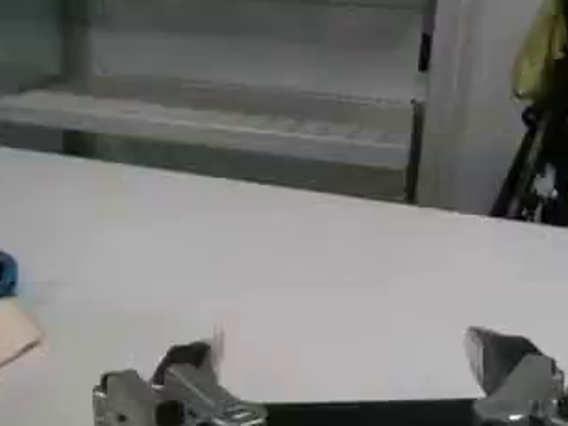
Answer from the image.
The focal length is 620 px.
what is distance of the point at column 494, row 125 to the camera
Estimated at 1412 millimetres.

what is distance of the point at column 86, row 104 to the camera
Estimated at 1309 millimetres.

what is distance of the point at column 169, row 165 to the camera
Estimated at 1576 millimetres.

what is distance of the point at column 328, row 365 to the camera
Estimated at 345 millimetres.

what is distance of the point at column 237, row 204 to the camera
Estimated at 588 millimetres.

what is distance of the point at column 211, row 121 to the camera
Estimated at 1185 millimetres.

